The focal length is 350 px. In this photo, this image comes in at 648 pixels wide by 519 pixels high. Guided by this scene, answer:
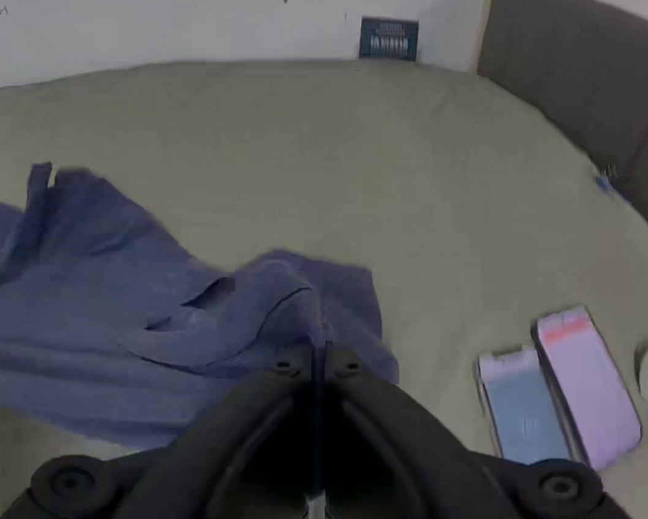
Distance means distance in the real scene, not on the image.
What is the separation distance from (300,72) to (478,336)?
66.9 cm

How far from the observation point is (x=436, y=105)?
0.585 meters

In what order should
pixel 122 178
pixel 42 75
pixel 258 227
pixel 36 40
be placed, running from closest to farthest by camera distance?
pixel 258 227 < pixel 122 178 < pixel 36 40 < pixel 42 75

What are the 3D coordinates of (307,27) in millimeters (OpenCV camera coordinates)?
(-48, -654, 834)

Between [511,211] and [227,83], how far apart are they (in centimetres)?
60.7

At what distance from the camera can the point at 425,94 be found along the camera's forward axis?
0.624m

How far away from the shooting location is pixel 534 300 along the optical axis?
31.1 centimetres

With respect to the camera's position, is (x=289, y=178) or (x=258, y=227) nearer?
(x=258, y=227)

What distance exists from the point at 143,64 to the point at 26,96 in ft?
1.219

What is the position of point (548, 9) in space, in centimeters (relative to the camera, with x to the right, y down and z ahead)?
(48.3, -49.6, 49.0)

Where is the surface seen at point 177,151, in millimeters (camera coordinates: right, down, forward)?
(-219, -153, 466)

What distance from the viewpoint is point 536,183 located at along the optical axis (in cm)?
42.0

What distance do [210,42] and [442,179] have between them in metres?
0.818

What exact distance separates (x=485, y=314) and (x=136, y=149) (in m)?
0.517

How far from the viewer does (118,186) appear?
1.331 feet

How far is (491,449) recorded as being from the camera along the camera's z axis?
0.229 metres

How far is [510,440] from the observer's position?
0.231m

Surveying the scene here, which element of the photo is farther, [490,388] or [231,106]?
[231,106]

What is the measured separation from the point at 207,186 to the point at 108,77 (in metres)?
0.646

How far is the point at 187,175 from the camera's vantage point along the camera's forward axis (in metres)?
0.426

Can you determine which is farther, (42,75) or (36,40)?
(42,75)

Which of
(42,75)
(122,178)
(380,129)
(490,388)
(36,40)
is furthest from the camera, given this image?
(42,75)

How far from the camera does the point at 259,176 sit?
16.93 inches
